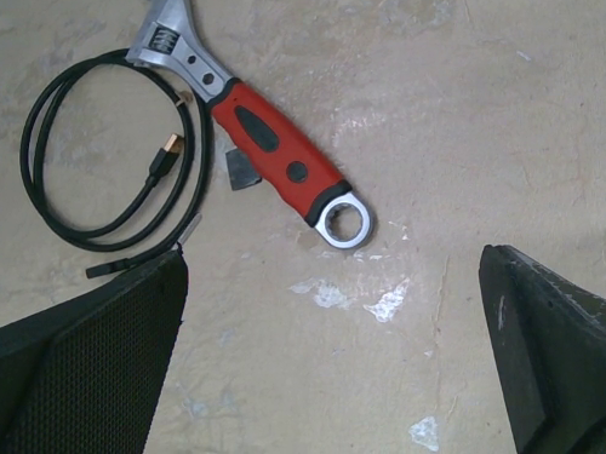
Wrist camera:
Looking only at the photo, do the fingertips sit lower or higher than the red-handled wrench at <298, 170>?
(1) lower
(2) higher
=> 1
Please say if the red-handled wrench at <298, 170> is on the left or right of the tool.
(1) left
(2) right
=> 1
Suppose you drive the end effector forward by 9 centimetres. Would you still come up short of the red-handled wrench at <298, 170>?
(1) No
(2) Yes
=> 2
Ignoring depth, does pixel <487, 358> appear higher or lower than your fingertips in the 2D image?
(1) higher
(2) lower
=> 2
